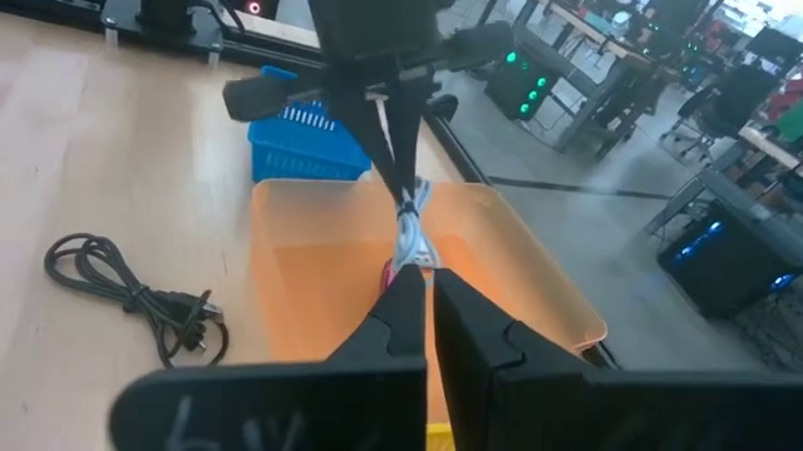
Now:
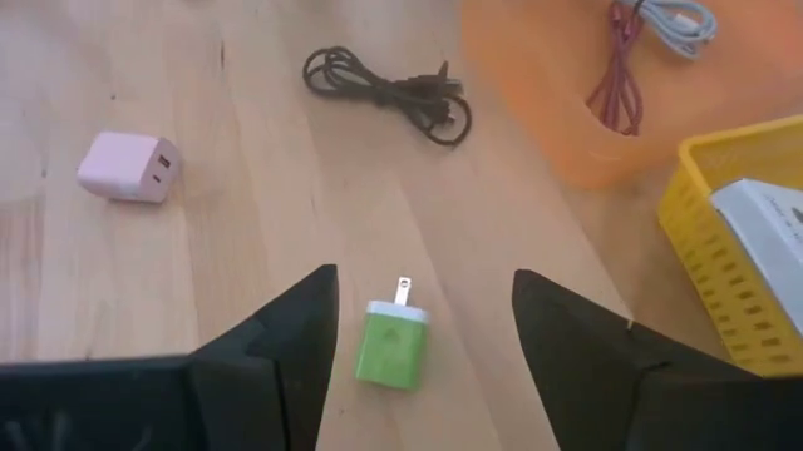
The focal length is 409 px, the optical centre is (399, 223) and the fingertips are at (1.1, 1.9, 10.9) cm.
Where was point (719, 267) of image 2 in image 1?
out of view
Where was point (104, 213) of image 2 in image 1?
out of view
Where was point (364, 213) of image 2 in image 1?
out of view
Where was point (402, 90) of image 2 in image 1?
[157, 303]
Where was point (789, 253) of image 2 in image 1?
out of view
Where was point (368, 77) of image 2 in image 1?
[125, 276]
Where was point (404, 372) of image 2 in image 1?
out of view
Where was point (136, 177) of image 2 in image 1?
out of view
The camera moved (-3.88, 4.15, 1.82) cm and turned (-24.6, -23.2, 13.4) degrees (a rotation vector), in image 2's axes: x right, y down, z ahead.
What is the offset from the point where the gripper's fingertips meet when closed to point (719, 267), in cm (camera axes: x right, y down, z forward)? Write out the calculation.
Same point in image 1: out of view, so can't triangulate
Depth ≈ 19.5 cm
Right of the camera = (x - centre x) * depth / focal length = (719 - 399) * 19.5 / 409 = 15.3 cm
Down from the camera = (y - centre y) * depth / focal length = (267 - 223) * 19.5 / 409 = 2.1 cm
From the fingertips = (right, down, depth) - fingertips = (15.3, 2.1, 19.5) - (1.1, 1.9, 10.9) = (14.2, 0.2, 8.6) cm
Between the fingers? no
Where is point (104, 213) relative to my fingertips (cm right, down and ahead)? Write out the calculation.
Same point in image 1: out of view, so can't triangulate
Depth ≈ 26.8 cm
Right of the camera ≈ -19.6 cm
Down from the camera ≈ -0.6 cm
From the fingertips = (right, down, depth) - fingertips = (-19.6, -0.6, 26.8) - (1.1, 1.9, 10.9) = (-20.7, -2.5, 15.9) cm
Between the fingers? no
